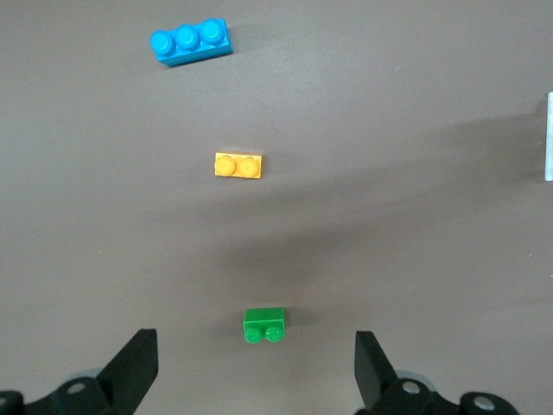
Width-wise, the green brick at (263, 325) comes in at 6 centimeters.
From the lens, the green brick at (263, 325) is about 51 centimeters away.
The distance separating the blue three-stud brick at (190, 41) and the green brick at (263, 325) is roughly 40 centimeters.
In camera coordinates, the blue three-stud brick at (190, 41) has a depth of 40 centimeters.
